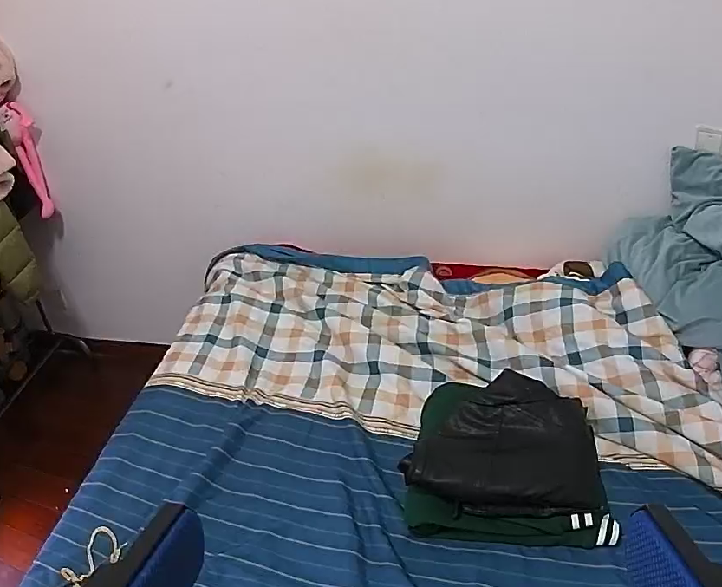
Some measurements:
Input: Estimate how far from the lens the folded black leather garment near (506, 451) is. Measure in cm. Roughly is fine.
Output: 77 cm
Input: From the folded black leather garment near (506, 451), how far is the spot at pixel (425, 352)? Measure in cm. Roughly is fine.
Output: 38 cm
Input: what's the real distance the checked quilt near (406, 335) to the spot at pixel (372, 139)
Measure in cm. Roughly is fine.
Output: 52 cm
Input: Work out how far the spot at pixel (372, 139) is from the camera's viewpoint. Measure in cm. Roughly is fine.
Output: 132 cm
Input: Find the depth of the checked quilt near (406, 335). Measure in cm. Roughly is fine.
Output: 117 cm
Input: Is the spot at pixel (425, 352) nearer to the camera than the spot at pixel (211, 201), or the other way round?
Output: the spot at pixel (425, 352)
